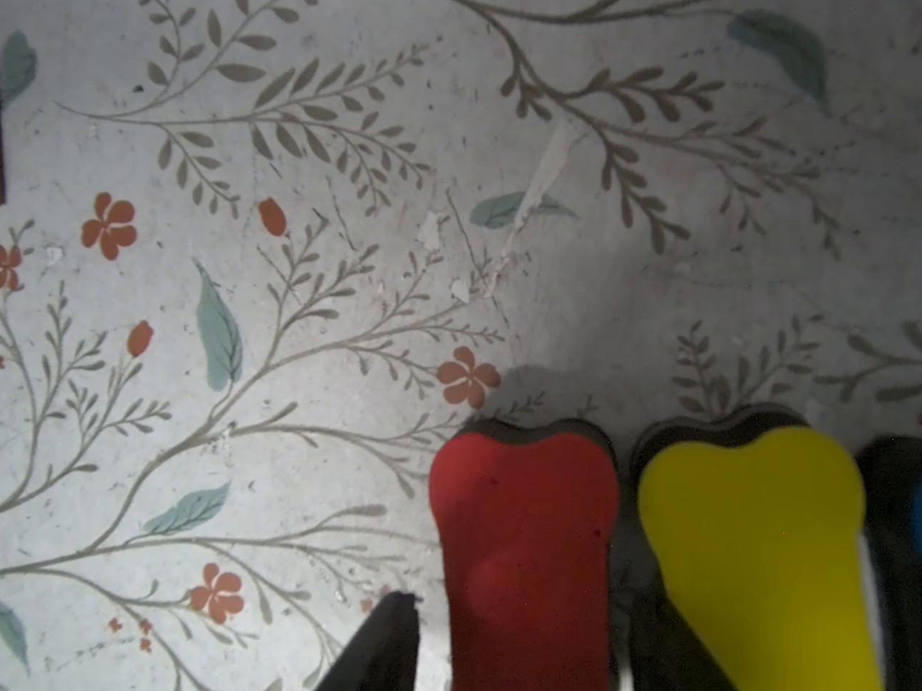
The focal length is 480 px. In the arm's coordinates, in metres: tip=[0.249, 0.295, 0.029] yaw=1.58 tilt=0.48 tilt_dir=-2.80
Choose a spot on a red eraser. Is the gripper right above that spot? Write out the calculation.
Red eraser: pixel (524, 489)
Going straight down, the gripper lands at: (532, 614)
Error right in the picture ≈ -0.002 m
Error up in the picture ≈ 0.023 m
Picture right, in the arm's axes = (cos(yaw), sin(yaw)) = (cos(1.58), sin(1.58)) = (-0.009, 1.000)
Picture up, in the arm's axes = (-sin(yaw), cos(yaw)) = (-1.000, -0.009)
Move = error right · picture right + error up · picture up = -0.002 · (-0.009, 1.000) + 0.023 · (-1.000, -0.009) = (-0.023, -0.002) m
Target = tip + move = (0.249, 0.295) + (-0.023, -0.002) = (0.226, 0.293) m
Distance to move = √((-0.023)² + (-0.002)²) = 0.023 m
Lined up (within 0.02 m)? 0.023 ≥ 0.02, so no
